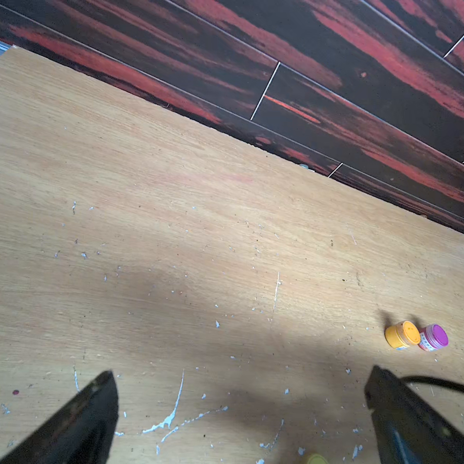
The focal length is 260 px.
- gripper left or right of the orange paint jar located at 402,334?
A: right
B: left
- B
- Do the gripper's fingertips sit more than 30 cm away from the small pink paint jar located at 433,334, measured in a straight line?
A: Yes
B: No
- A
